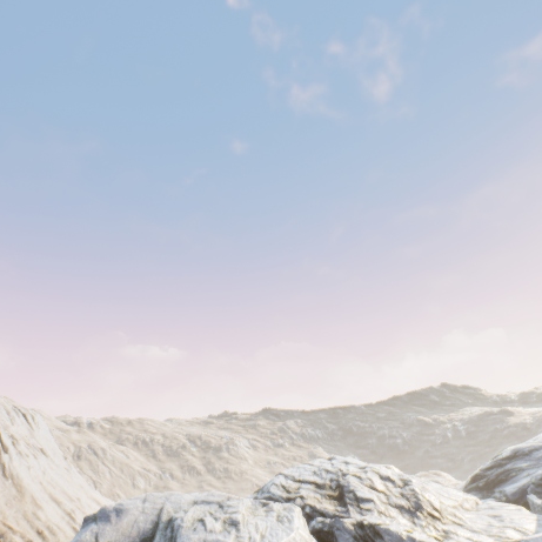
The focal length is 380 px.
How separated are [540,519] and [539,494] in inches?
190

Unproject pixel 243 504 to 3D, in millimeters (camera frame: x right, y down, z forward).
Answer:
(-1013, 10198, 17689)

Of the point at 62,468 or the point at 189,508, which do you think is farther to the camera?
the point at 62,468

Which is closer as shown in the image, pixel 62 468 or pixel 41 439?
pixel 62 468

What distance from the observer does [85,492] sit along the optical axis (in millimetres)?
45126

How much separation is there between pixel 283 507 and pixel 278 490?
4.23m

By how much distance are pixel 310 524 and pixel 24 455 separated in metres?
31.8

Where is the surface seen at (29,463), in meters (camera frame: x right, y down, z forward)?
(-21.59, 17.22, 37.71)

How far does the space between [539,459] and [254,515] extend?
2465 centimetres

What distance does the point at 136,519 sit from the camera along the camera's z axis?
56.1 feet

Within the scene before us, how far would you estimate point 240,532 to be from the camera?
50.0 ft

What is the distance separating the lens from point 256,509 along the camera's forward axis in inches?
692

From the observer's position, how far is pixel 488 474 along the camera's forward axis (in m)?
32.2

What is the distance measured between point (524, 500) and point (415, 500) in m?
10.5

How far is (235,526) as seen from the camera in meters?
15.7

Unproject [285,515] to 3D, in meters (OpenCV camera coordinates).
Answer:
(0.77, 10.25, 16.89)

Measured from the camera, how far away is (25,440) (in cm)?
4389

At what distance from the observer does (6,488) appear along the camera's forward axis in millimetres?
32144

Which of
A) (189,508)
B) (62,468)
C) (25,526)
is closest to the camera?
(189,508)

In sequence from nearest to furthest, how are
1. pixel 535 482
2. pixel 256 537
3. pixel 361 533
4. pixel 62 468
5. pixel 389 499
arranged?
1. pixel 256 537
2. pixel 361 533
3. pixel 389 499
4. pixel 535 482
5. pixel 62 468

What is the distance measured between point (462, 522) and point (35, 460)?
38320mm

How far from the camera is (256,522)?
52.6 feet

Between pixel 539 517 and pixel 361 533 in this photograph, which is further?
pixel 539 517
